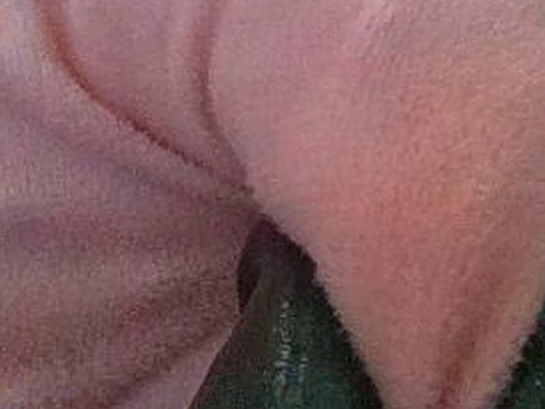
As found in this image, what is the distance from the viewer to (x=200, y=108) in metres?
0.093

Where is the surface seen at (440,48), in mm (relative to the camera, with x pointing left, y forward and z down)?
(-14, 65, -13)

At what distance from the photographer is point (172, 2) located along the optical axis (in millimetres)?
93

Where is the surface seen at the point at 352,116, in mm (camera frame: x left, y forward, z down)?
(-7, 68, -7)

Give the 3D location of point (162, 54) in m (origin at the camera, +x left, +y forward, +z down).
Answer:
(0.012, 0.095, -0.017)

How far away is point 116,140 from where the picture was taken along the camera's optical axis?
10.5cm

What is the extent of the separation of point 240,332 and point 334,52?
1.01 inches

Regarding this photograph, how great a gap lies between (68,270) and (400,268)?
0.182 feet

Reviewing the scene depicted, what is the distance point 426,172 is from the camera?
2.47 inches

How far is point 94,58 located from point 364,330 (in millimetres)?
57

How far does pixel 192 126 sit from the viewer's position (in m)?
0.096

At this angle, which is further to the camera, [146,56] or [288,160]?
[146,56]

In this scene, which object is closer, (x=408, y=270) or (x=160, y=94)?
(x=408, y=270)

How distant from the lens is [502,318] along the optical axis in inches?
2.40

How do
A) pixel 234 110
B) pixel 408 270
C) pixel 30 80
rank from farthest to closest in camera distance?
pixel 30 80 → pixel 234 110 → pixel 408 270

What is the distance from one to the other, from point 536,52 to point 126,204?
2.34 inches

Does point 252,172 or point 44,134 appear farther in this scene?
point 44,134

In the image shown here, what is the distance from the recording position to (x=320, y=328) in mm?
64

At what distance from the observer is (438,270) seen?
6.1 centimetres

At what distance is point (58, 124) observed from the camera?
0.106 m

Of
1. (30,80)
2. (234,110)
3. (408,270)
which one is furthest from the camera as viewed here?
(30,80)

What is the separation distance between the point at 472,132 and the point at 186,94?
0.133 ft

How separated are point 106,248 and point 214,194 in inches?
0.61
